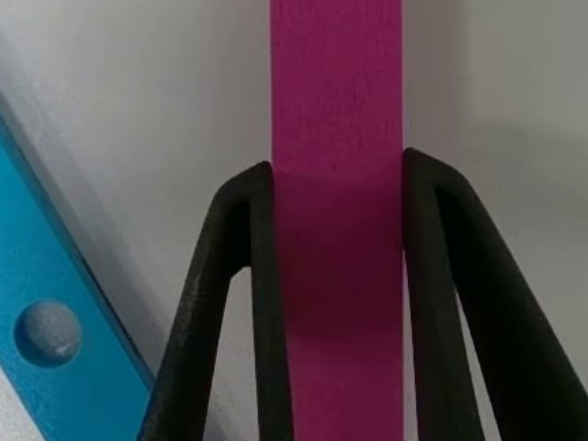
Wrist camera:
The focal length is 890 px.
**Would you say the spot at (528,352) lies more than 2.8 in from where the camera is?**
yep

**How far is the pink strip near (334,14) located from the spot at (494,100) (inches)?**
1.1 in

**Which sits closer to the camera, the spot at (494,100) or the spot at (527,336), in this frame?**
the spot at (527,336)

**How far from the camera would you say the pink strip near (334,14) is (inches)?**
4.7 in

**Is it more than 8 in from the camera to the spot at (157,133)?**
nope

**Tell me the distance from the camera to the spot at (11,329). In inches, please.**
5.1 in

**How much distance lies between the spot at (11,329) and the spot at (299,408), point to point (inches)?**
1.7 in

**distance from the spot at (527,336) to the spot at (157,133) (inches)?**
2.5 in

